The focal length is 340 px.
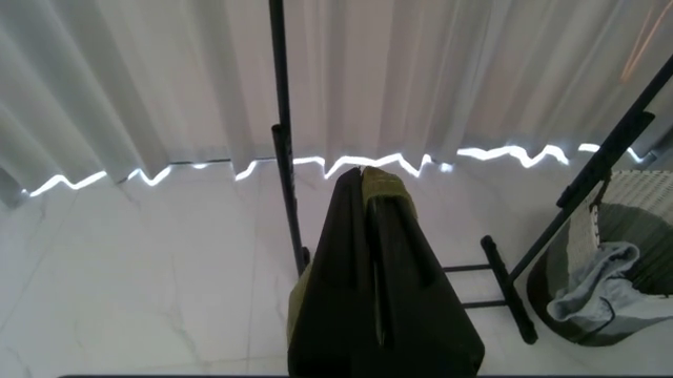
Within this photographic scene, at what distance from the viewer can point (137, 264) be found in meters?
1.253

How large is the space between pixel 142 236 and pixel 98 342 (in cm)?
39.5

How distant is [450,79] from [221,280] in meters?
1.151

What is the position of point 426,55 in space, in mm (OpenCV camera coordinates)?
(333, -503, 1254)

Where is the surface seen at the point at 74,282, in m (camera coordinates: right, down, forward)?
(-0.929, 0.325, 1.199)

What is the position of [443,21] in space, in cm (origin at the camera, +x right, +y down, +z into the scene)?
(36.6, -58.2, 116.1)

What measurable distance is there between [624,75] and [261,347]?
1.726 metres

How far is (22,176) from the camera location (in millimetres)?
1386

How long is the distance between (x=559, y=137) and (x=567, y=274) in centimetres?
96.1

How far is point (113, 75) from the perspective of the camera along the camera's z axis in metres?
1.204

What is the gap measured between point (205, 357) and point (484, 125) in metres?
1.448

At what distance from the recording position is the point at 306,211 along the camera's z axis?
1435 millimetres

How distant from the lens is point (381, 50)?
123.4 cm

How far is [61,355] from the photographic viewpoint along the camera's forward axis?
105.3cm

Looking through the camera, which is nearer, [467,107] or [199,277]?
[199,277]

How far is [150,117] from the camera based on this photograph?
1388 mm

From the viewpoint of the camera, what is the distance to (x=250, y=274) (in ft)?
4.079

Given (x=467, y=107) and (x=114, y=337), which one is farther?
(x=467, y=107)

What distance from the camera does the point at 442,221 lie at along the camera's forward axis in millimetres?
1419

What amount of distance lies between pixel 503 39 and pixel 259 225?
45.69 inches
